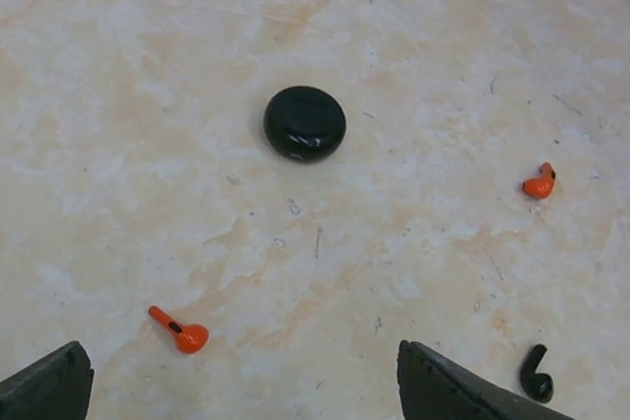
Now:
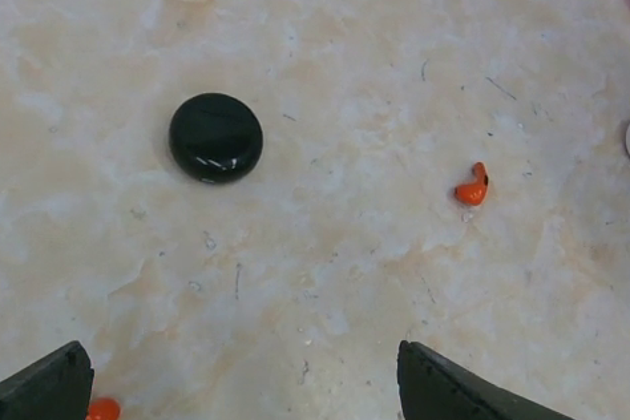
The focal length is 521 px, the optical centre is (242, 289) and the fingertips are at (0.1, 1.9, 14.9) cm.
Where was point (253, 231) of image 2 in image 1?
[333, 203]
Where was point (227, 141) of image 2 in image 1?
[315, 124]
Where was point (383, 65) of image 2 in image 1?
[455, 80]
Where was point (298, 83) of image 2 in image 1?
[377, 88]
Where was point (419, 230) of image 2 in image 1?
[488, 216]
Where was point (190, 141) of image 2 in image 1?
[283, 122]
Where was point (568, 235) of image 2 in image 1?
out of view
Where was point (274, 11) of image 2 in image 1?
[357, 32]
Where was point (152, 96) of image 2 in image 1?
[250, 90]
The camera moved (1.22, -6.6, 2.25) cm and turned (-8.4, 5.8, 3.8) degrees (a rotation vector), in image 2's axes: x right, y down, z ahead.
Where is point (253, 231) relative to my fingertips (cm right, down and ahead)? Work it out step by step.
Same point in image 1: (333, 203)
Lens distortion: small
Corrected for the turn = (333, 203) rotated by (8.4, -5.8, -3.8) degrees = (273, 119)
Disparity in y = 119 - 231 = -112 px
Pixels from centre = 119 - 289 = -170 px
Depth = (focal length · move down - pixels from centre · move ahead) / disparity = (521 · (-6.6) - (-170) · 2.25) / (-112) = (-3438.6 - (-382.5)) / (-112) = -3056.1 / (-112) = 27.3 cm
Right of the camera = (x - centre x) · depth / focal length = (253 - 242) · 27.3 / 521 = 0.6 cm
Down from the camera = (y - centre y) · depth / focal length = (231 - 289) · 27.3 / 521 = -3.0 cm
From the fingertips = (right, down, depth) - fingertips = (0.6, -3.0, 27.3) - (0.1, 1.9, 14.9) = (0.5, -4.9, 12.4) cm
Between the fingers? no
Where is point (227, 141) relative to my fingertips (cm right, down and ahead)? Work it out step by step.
Same point in image 1: (315, 124)
Lens distortion: small
Corrected for the turn = (315, 124) rotated by (8.4, -5.8, -3.8) degrees = (250, 34)
Disparity in y = 34 - 141 = -107 px
Pixels from centre = 34 - 289 = -255 px
Depth = (focal length · move down - pixels from centre · move ahead) / disparity = (521 · (-6.6) - (-255) · 2.25) / (-107) = (-3438.6 - (-573.75)) / (-107) = -2864.85 / (-107) = 26.8 cm
Right of the camera = (x - centre x) · depth / focal length = (227 - 242) · 26.8 / 521 = -0.8 cm
Down from the camera = (y - centre y) · depth / focal length = (141 - 289) · 26.8 / 521 = -7.6 cm
From the fingertips = (right, down, depth) - fingertips = (-0.8, -7.6, 26.8) - (0.1, 1.9, 14.9) = (-0.9, -9.5, 11.9) cm
Between the fingers? no
